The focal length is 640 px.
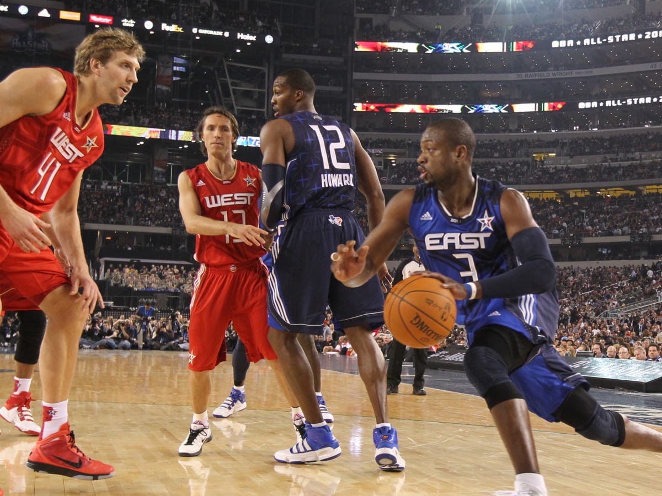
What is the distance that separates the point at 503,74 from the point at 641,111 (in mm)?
9741

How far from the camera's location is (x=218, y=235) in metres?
4.29

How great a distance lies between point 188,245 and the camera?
3556cm

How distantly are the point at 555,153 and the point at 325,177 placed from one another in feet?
144

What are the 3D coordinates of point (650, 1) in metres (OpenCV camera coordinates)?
(22.66, -17.53, 45.16)

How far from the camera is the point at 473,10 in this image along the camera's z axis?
49.0m

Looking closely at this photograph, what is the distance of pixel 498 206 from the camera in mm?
3037

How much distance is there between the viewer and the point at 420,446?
4426 mm

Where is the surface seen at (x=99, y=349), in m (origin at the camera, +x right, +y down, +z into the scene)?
(-6.67, 2.91, 18.30)

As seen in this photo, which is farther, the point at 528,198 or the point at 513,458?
the point at 528,198

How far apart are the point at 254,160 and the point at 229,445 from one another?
124 feet

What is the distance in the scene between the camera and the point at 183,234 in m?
35.9

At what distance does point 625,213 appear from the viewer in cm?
4041

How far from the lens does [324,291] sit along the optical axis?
3.89m

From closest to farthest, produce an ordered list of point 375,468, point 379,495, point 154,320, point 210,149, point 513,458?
point 513,458
point 379,495
point 375,468
point 210,149
point 154,320

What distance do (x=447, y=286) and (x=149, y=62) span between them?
39.7m

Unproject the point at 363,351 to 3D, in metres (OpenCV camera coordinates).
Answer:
(0.20, 0.63, 3.88)

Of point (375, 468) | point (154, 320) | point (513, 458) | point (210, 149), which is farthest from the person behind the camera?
point (154, 320)

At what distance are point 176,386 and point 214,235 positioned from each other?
15.5ft

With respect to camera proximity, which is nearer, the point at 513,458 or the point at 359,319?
the point at 513,458

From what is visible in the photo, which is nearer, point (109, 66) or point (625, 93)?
point (109, 66)

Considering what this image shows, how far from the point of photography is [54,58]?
3791 cm

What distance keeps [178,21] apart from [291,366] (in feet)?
122
